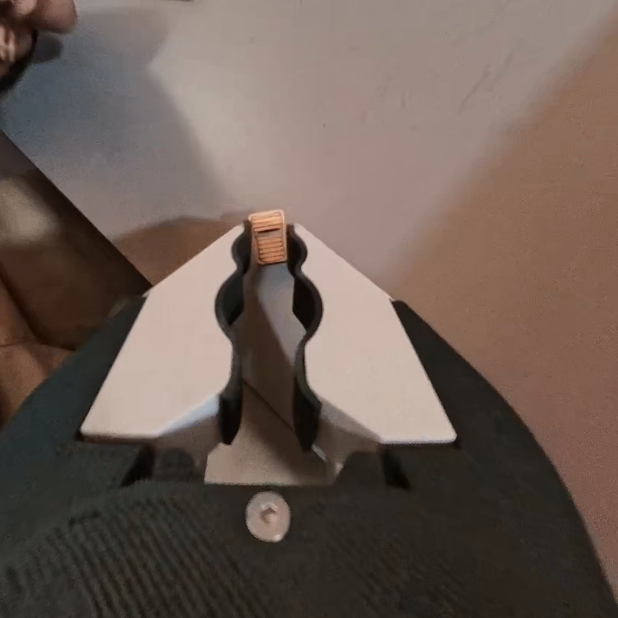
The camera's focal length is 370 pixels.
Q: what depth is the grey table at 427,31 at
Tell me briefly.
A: Estimated at 7.4 inches.
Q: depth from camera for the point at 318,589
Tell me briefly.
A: Somewhere near 1.9 inches.
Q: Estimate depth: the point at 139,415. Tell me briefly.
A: 2.6 inches from the camera.
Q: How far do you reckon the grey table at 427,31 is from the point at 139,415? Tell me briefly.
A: Around 8.9 inches.
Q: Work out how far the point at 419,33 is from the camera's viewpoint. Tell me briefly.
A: Maybe 7.4 inches.
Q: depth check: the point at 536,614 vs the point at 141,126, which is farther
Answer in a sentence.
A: The more distant is the point at 141,126.
